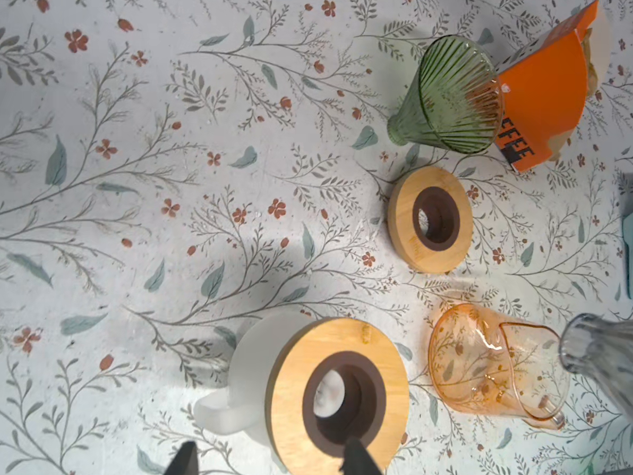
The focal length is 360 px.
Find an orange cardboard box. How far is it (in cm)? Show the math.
Position in the image: (554, 72)
Endpoints: (528, 44), (579, 121)
Size in pixels = √((579 - 528)² + (121 - 44)²) = 92 px
Real size ≈ 8.6 cm
Depth = focal length · real size / size in pixels = 360 · 8.6 / 92 = 33.7 cm
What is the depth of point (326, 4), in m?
0.356
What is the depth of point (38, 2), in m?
0.266
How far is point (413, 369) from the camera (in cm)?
36.4
